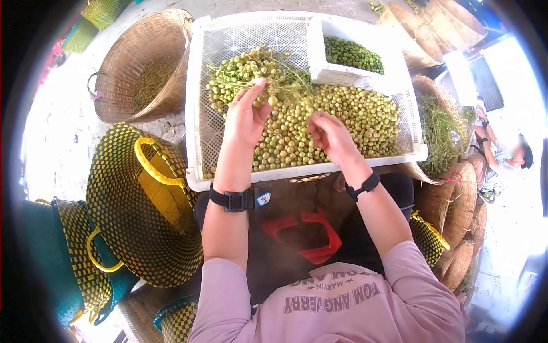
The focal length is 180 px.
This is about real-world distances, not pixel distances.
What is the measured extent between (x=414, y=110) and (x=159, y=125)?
1.340m

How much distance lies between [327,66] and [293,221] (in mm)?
667

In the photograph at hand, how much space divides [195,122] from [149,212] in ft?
2.460

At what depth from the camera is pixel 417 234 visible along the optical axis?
962 millimetres

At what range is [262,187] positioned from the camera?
0.307 m

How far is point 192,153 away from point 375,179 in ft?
1.444

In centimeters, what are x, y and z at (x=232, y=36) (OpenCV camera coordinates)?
(-19.2, -49.1, 43.7)

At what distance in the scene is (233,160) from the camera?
27.8 centimetres

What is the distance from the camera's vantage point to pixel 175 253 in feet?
2.333

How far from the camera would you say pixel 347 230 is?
96.9 centimetres

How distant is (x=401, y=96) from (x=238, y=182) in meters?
0.693

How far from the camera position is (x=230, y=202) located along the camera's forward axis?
284 mm

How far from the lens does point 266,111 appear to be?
0.305 m

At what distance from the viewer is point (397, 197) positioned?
0.468 metres

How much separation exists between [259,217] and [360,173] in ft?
2.491

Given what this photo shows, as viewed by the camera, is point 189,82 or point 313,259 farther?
point 313,259

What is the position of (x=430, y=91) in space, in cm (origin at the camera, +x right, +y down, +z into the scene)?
(94.1, -57.3, 75.8)

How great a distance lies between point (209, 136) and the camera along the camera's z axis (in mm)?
450

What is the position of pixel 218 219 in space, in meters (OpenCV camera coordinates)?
(-0.123, 0.072, 0.290)
